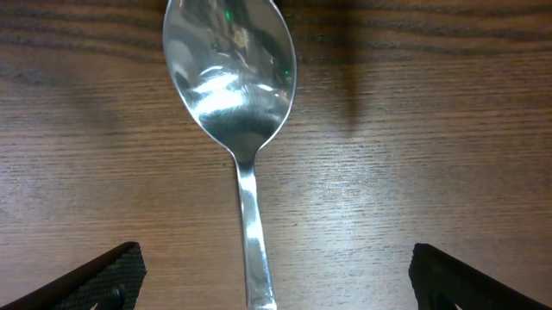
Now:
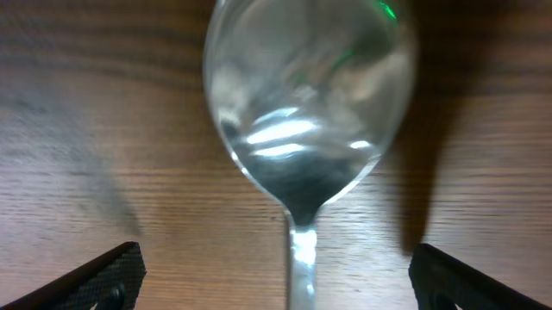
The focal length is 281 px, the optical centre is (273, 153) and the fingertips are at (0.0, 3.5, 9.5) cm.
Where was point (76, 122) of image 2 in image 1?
[67, 92]
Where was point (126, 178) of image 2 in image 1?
[108, 137]
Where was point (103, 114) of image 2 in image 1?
[88, 84]
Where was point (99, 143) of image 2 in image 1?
[85, 108]
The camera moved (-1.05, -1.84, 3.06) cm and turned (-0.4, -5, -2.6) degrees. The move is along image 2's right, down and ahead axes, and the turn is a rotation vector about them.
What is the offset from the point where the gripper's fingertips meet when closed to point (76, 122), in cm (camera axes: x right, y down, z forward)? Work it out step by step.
Match in image 1: (67, 92)
Lens distortion: small
Corrected for the turn = (67, 92) rotated by (0.4, 5, 2.6) degrees = (105, 85)
Parallax in y = 85 − 122 = -37 px
Pixels from centre = 85 − 153 = -68 px
Depth = (focal length × move down − pixels from centre × move ahead) / parallax = (281 × (-1.84) − (-68) × 3.06) / (-37) = (-517.04 − (-208.08)) / (-37) = -308.96 / (-37) = 8.4 cm
Right of the camera = (x − centre x) × depth / focal length = (76 − 273) × 8.4 / 281 = -5.9 cm
Down from the camera = (y − centre y) × depth / focal length = (122 − 153) × 8.4 / 281 = -0.9 cm
From the fingertips = (right, down, depth) − fingertips = (-5.9, -0.9, 8.4) − (0.0, 3.5, 9.5) = (-5.9, -4.4, -1.1) cm
Between the fingers? no
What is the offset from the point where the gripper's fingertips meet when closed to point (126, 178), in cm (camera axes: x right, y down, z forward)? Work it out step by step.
Match in image 1: (108, 137)
Lens distortion: small
Corrected for the turn = (108, 137) rotated by (0.4, 5, 2.6) degrees = (140, 129)
Parallax in y = 129 − 178 = -49 px
Pixels from centre = 129 − 153 = -24 px
Depth = (focal length × move down − pixels from centre × move ahead) / parallax = (281 × (-1.84) − (-24) × 3.06) / (-49) = (-517.04 − (-73.44)) / (-49) = -443.6 / (-49) = 9.1 cm
Right of the camera = (x − centre x) × depth / focal length = (126 − 273) × 9.1 / 281 = -4.8 cm
Down from the camera = (y − centre y) × depth / focal length = (178 − 153) × 9.1 / 281 = 0.8 cm
From the fingertips = (right, down, depth) − fingertips = (-4.8, 0.8, 9.1) − (0.0, 3.5, 9.5) = (-4.8, -2.7, -0.4) cm
Between the fingers? no
